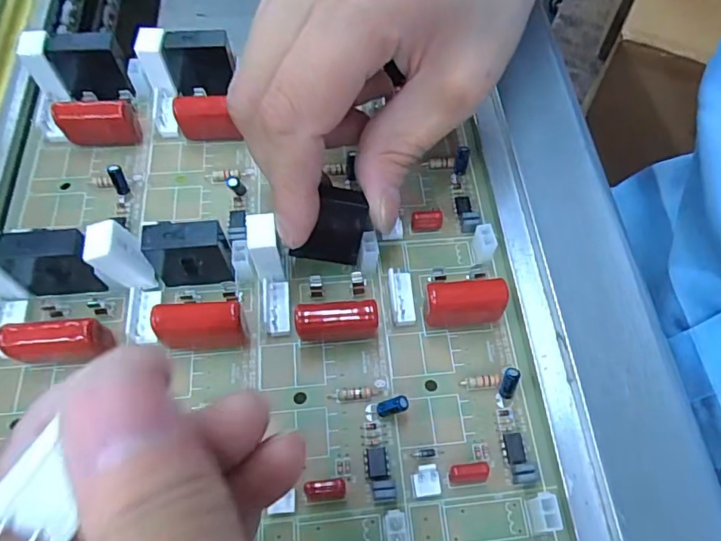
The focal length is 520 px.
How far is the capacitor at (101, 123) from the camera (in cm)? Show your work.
Endpoints: (56, 125), (139, 122)
Real span ≈ 3.3 cm
Span in the image = √((139 − 56)² + (125 − 122)²) = 83 px
Distance from the camera = focal length × real span ÷ span in the image = 520 × 3.3 ÷ 83 = 20.7 cm
